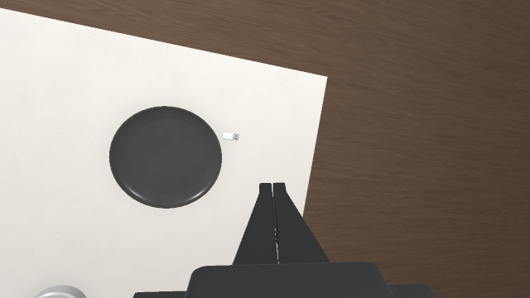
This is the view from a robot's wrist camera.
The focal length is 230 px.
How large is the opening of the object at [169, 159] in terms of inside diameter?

18.9 cm

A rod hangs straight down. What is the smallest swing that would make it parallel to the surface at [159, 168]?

90°

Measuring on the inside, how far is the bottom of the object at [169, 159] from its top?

1.5 cm

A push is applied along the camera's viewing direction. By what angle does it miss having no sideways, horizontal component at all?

18°

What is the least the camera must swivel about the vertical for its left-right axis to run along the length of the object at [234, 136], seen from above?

10°

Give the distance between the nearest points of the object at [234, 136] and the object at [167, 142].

1.2 cm

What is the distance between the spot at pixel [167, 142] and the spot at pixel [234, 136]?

12.6 cm

